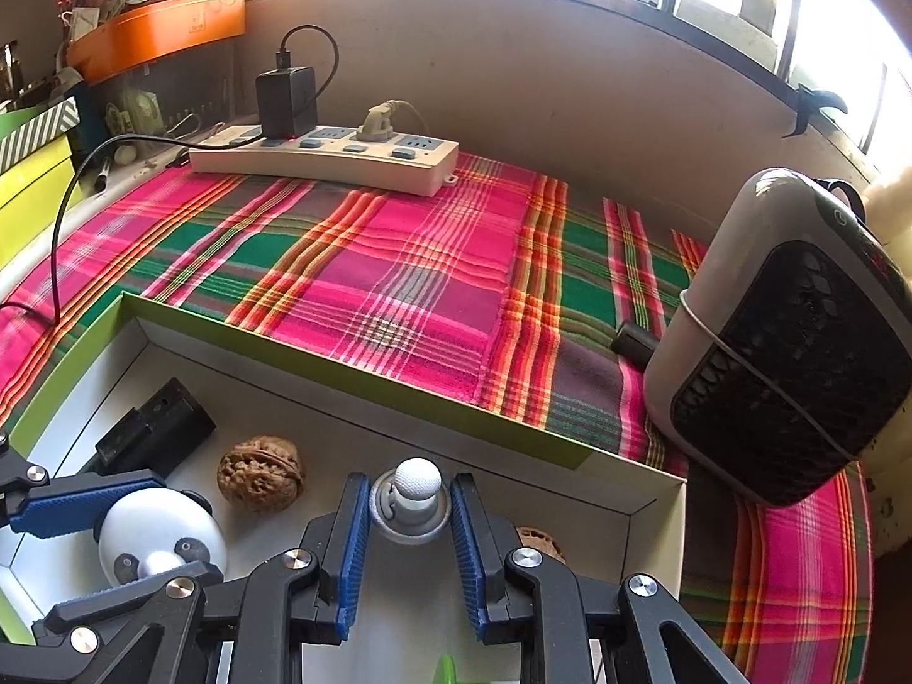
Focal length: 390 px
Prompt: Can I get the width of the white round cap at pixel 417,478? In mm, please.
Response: 13 millimetres

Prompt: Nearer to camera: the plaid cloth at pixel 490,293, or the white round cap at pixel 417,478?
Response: The white round cap

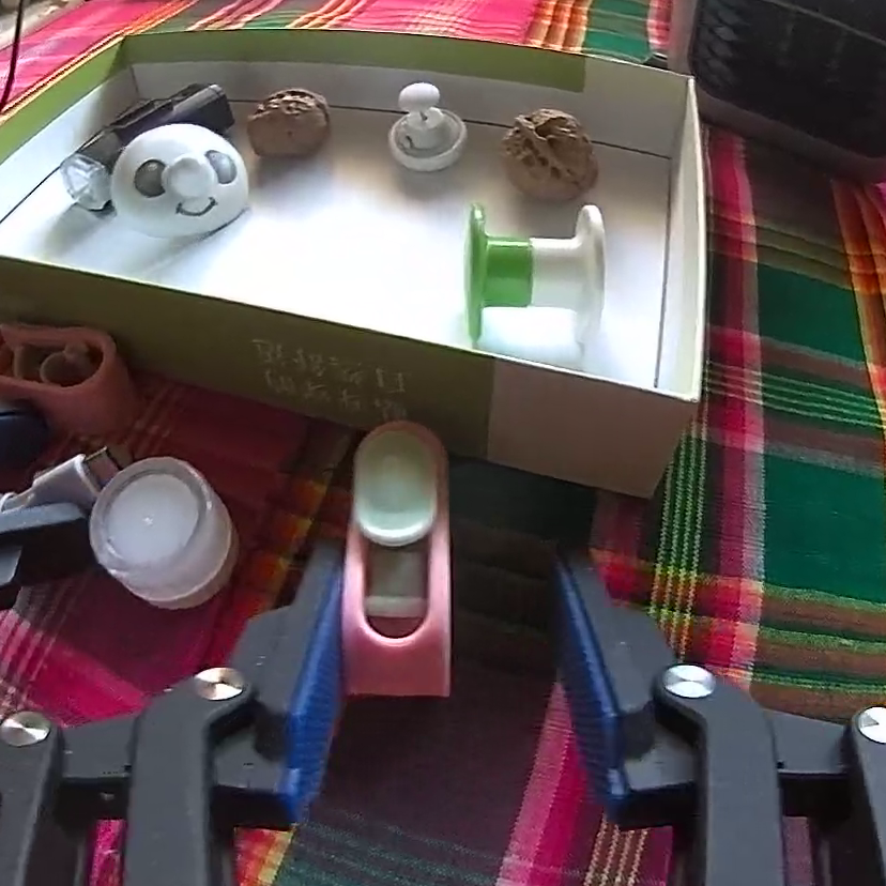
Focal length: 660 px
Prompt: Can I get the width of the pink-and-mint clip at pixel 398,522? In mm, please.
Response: 18 millimetres

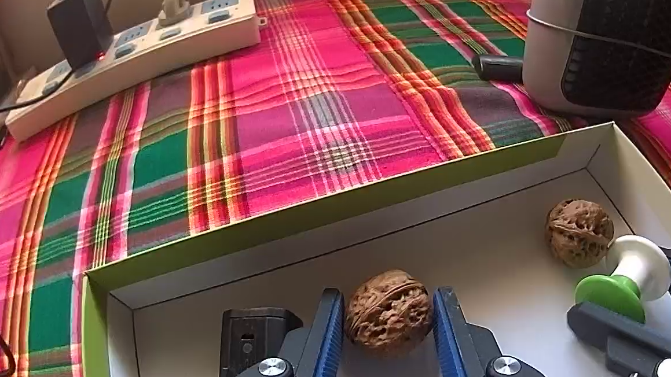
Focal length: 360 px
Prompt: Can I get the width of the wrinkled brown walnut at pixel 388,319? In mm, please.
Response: 27 millimetres

